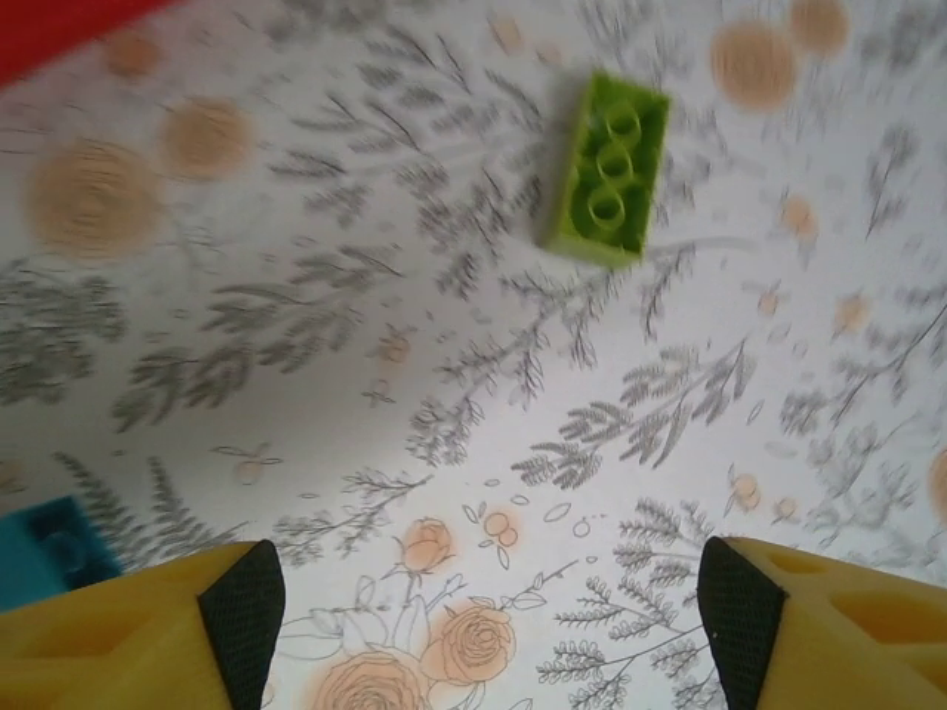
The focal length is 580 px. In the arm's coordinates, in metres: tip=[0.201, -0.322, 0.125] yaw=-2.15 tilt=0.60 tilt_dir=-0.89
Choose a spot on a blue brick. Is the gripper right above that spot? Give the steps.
Blue brick: pixel (52, 545)
Going straight down, the gripper lands at: (422, 489)
Gap right in the picture ≈ -0.107 m
Gap up in the picture ≈ -0.010 m
Picture right, in the arm's axes = (cos(yaw), sin(yaw)) = (cos(-2.15), sin(-2.15)) = (-0.547, -0.837)
Picture up, in the arm's axes = (-sin(yaw), cos(yaw)) = (0.837, -0.547)
Move = gap right * picture right + gap up * picture up = -0.107 * (-0.547, -0.837) + (-0.010) * (0.837, -0.547) = (0.050, 0.095) m
Target = tip + move = (0.201, -0.322) + (0.050, 0.095) = (0.251, -0.227) m
Distance to move = sqrt(0.050^2 + 0.095^2) = 0.107 m
Lined up (within 0.02 m)? 0.107 >= 0.02, so no
